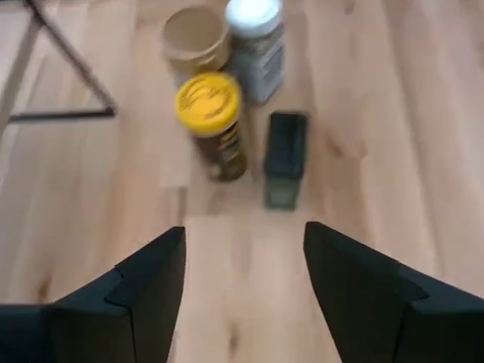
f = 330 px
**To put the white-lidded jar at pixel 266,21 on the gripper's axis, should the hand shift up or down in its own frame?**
up

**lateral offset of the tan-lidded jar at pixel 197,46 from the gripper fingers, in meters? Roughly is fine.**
left 0.03

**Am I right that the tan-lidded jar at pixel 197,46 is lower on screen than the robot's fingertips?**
No

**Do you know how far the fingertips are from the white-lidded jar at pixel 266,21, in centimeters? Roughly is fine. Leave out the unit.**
22

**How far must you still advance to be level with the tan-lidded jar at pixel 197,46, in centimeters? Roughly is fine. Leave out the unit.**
19

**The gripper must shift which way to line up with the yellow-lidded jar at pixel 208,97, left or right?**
left

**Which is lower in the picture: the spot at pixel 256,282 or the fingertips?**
The spot at pixel 256,282

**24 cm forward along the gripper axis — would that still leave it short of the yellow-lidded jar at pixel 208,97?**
No

